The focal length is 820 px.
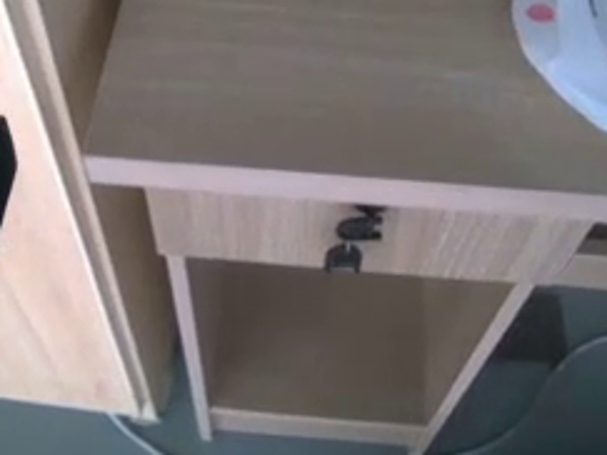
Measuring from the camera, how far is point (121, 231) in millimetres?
707

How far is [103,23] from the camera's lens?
56.6 cm

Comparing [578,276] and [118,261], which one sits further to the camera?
[118,261]

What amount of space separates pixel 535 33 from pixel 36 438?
85.9 centimetres

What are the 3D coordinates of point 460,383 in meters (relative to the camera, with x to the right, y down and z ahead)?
(0.154, 0.155, 0.854)

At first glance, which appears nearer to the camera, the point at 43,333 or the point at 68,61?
the point at 68,61

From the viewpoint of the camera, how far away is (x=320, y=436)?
3.599 ft

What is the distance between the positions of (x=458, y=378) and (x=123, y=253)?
1.155 ft

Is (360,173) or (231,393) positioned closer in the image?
(360,173)

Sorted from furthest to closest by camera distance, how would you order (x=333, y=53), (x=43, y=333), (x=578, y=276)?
(x=43, y=333), (x=578, y=276), (x=333, y=53)

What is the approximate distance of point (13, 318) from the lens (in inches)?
31.51

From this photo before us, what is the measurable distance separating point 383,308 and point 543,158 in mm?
615

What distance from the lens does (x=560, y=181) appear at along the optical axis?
48.6cm

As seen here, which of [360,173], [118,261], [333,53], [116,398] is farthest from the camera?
[116,398]

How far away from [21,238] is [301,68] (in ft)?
0.93

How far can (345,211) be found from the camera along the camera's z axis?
0.52 metres

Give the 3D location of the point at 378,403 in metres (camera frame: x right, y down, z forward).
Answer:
(0.087, 0.211, 1.026)

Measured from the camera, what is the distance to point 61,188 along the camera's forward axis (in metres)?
0.58

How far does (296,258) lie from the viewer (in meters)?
0.59

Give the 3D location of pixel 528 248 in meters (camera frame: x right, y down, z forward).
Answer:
(0.148, 0.014, 0.569)

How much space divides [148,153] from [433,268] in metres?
0.23

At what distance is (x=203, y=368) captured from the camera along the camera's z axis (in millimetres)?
881

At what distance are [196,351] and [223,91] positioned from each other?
37.9cm
